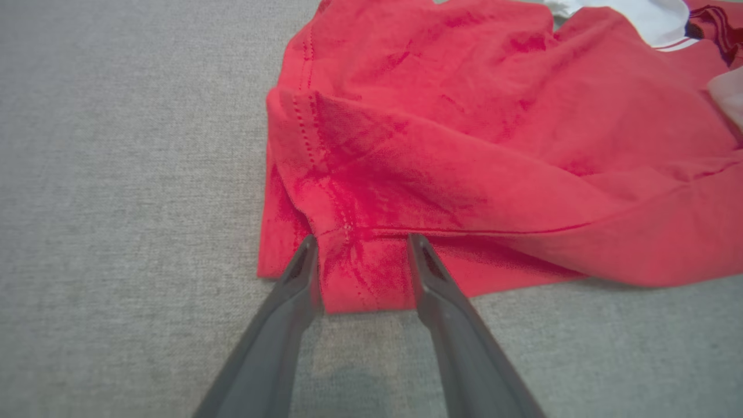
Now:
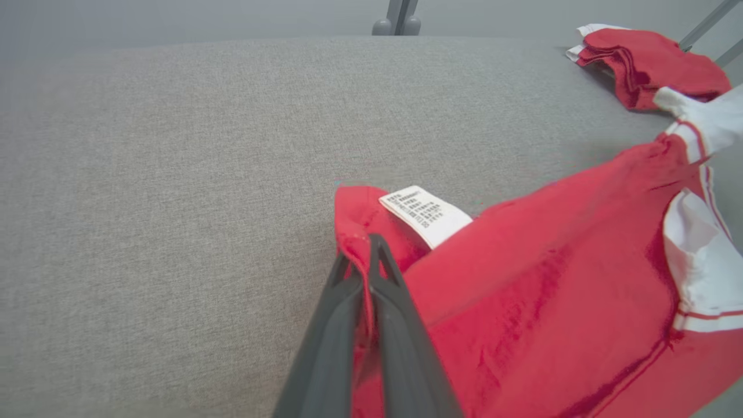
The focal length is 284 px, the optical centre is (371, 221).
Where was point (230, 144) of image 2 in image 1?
[270, 16]
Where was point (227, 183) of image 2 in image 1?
[259, 43]
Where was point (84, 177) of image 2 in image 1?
[118, 21]
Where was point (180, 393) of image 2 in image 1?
[151, 214]
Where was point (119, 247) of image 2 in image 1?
[131, 74]
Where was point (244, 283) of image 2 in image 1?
[255, 125]
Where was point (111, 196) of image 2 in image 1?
[139, 37]
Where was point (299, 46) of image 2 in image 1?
out of view
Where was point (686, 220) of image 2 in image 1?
out of view
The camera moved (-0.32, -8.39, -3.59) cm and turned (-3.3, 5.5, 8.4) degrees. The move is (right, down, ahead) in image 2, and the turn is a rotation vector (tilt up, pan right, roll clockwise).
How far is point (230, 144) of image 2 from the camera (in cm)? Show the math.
Match in image 1: (270, 16)
Lens distortion: small
Corrected for the turn = (270, 16) rotated by (3.3, -5.5, -8.4) degrees = (199, 1)
Parallax in y = 1 − 144 = -143 px
Pixels from centre = 1 − 221 = -220 px
Depth = (focal length × move down − pixels from centre × move ahead) ÷ parallax = (284 × (-8.39) − (-220) × (-3.59)) ÷ (-143) = (-2382.76 − 789.8) ÷ (-143) = -3172.56 ÷ (-143) = 22.2 cm
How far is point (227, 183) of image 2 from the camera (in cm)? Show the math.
Match in image 1: (259, 43)
Lens distortion: small
Corrected for the turn = (259, 43) rotated by (3.3, -5.5, -8.4) degrees = (192, 32)
Parallax in y = 32 − 183 = -151 px
Pixels from centre = 32 − 221 = -189 px
Depth = (focal length × move down − pixels from centre × move ahead) ÷ parallax = (284 × (-8.39) − (-189) × (-3.59)) ÷ (-151) = (-2382.76 − 678.51) ÷ (-151) = -3061.27 ÷ (-151) = 20.3 cm
